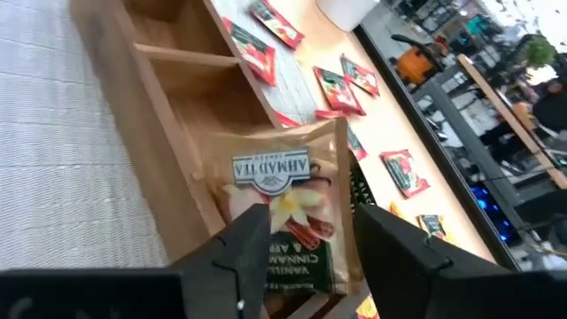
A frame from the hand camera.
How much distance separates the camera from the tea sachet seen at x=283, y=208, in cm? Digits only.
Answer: 11.8
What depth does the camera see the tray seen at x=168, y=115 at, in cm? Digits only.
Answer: 13.5
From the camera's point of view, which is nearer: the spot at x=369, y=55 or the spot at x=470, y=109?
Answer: spot at x=369, y=55
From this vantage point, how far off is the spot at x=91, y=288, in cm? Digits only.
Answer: 3.5
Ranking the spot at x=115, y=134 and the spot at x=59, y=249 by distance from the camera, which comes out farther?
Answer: spot at x=115, y=134
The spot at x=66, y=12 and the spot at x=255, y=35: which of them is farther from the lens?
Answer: spot at x=255, y=35
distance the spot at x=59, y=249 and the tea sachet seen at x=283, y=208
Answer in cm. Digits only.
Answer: 9.7
